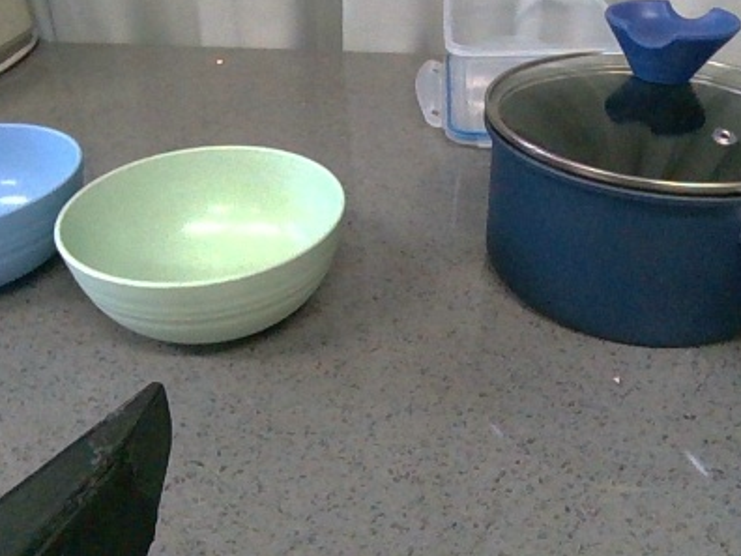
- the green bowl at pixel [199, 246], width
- 12.3 centimeters.
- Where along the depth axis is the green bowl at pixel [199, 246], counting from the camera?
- 40.7 centimeters.
